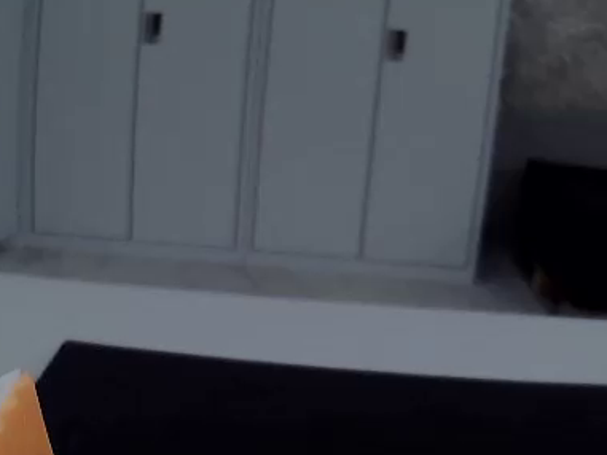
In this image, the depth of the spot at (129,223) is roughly 146.1 in.
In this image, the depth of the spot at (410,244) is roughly 145.1 in.
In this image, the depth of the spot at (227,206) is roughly 144.6 in.
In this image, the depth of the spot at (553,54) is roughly 156.1 in.
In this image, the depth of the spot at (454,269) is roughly 145.6 in.
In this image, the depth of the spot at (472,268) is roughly 145.6 in.
